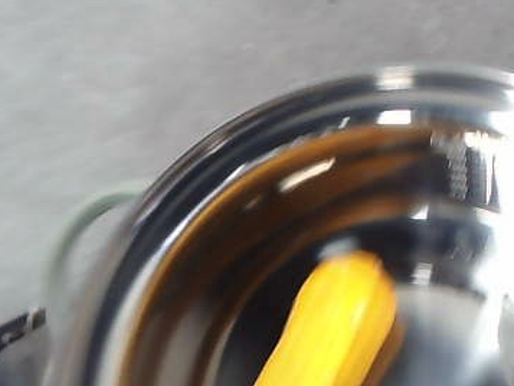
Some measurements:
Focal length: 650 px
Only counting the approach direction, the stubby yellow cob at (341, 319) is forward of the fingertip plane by 4.6 in.
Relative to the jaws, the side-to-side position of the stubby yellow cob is 1.0 in right.
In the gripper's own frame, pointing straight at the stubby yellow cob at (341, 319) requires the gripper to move down.
